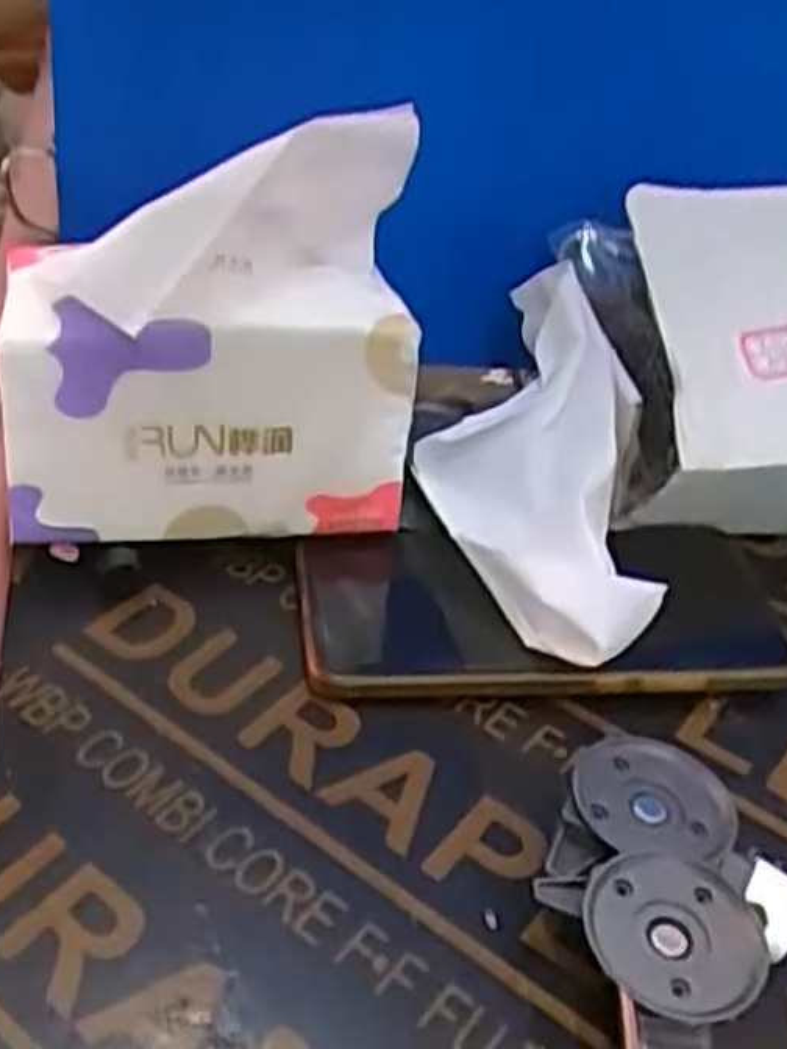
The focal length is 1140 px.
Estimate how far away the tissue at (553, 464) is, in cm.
40.8
